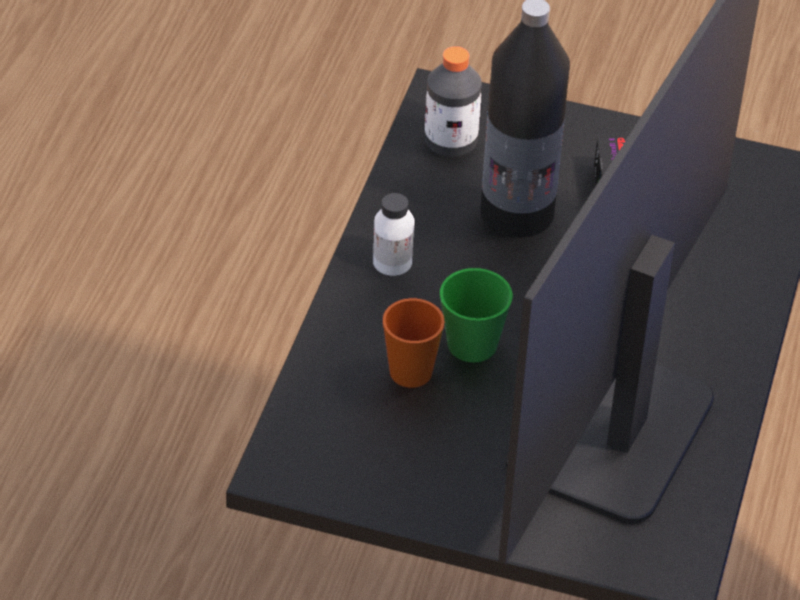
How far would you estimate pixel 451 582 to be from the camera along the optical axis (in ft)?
12.066

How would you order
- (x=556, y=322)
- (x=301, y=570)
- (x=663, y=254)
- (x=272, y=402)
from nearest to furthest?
(x=556, y=322)
(x=663, y=254)
(x=272, y=402)
(x=301, y=570)

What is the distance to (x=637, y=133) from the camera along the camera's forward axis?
2290 mm

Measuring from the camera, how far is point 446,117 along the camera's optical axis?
2931mm

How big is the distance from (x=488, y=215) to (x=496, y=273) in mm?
81

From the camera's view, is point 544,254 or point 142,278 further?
point 142,278

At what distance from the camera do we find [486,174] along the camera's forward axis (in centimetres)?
284.8

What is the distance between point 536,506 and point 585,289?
256mm

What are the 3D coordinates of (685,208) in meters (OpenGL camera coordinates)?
(0.303, 0.097, -2.608)

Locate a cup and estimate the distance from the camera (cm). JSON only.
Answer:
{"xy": [412, 340], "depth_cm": 272.6}

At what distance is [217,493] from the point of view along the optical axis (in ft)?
12.411

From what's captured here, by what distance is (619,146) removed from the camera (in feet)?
9.606

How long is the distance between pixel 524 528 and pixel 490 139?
0.558 meters

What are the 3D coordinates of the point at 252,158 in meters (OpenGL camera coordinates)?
(-0.259, 0.249, -4.312)

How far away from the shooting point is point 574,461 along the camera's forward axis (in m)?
2.632

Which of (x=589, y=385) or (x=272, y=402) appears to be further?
(x=272, y=402)

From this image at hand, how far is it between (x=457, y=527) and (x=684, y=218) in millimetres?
409

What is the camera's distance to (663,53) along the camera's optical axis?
4545mm
